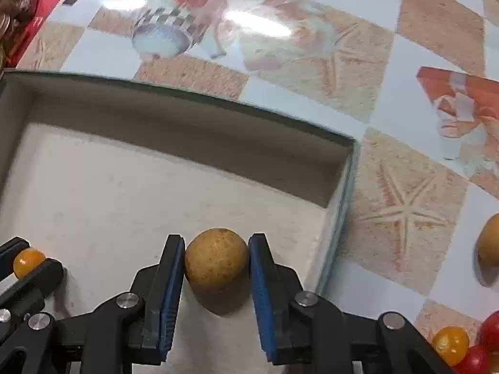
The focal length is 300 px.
The brown fruit at (217,255) lies at roughly 0.108 m from the camera.
The estimated width of the brown fruit at (217,255) is 0.027 m.
